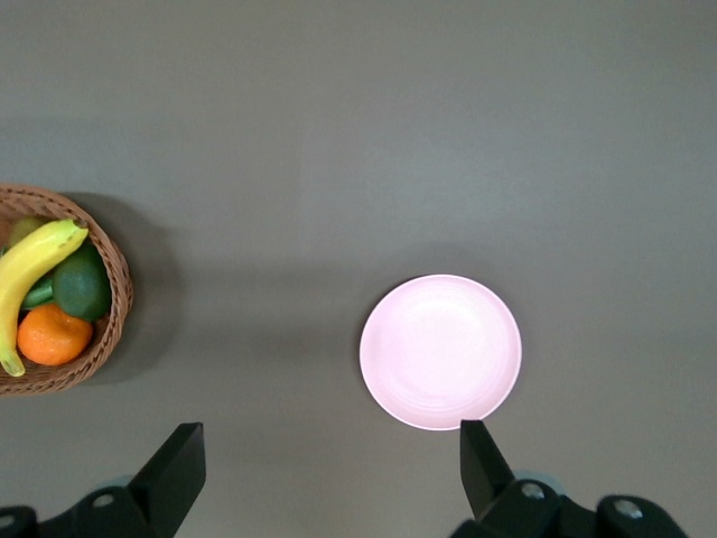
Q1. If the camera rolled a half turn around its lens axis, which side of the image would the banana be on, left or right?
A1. right

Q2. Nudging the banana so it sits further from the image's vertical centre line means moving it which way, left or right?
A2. left

